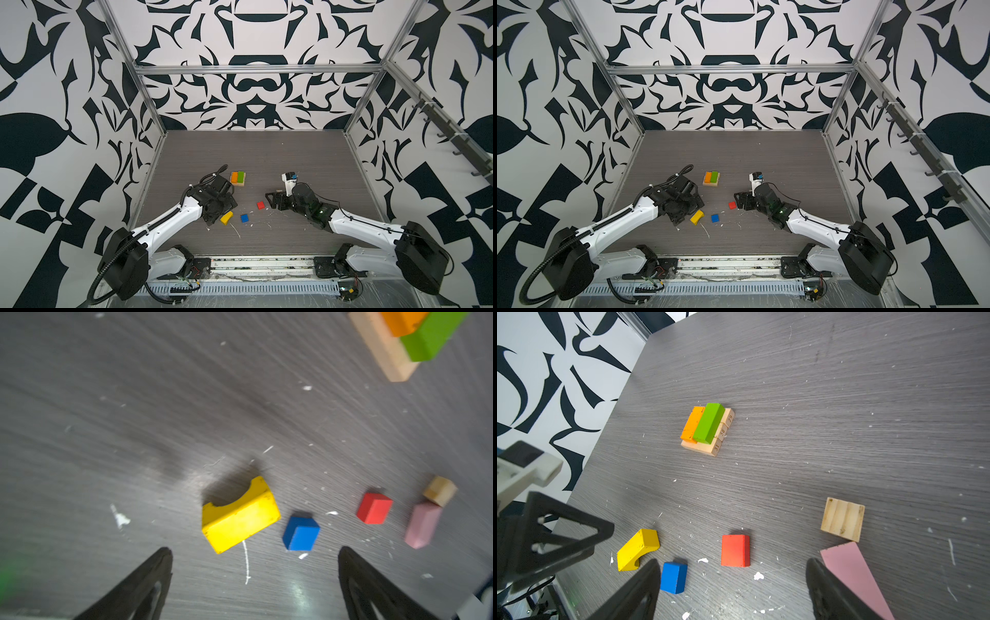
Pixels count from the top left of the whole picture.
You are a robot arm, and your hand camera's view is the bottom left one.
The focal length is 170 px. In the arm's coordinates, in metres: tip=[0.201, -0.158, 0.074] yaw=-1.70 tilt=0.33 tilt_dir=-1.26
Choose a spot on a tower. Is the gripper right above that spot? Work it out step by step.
Tower: pixel (384, 349)
Going straight down, the gripper lands at: (235, 517)
Gap right in the image ≈ 0.126 m
Gap up in the image ≈ 0.113 m
Image right, in the arm's axes = (cos(yaw), sin(yaw)) = (cos(-1.70), sin(-1.70)) = (-0.129, -0.992)
Image up, in the arm's axes = (-sin(yaw), cos(yaw)) = (0.992, -0.129)
Move = gap right × image right + gap up × image up = 0.126 × (-0.129, -0.992) + 0.113 × (0.992, -0.129) = (0.096, -0.140) m
Goal = tip + move = (0.201, -0.158) + (0.096, -0.140) = (0.297, -0.298) m
Length of the move = √(0.096² + (-0.140)²) = 0.170 m
Lined up (within 0.02 m)? 0.170 ≥ 0.02, so no
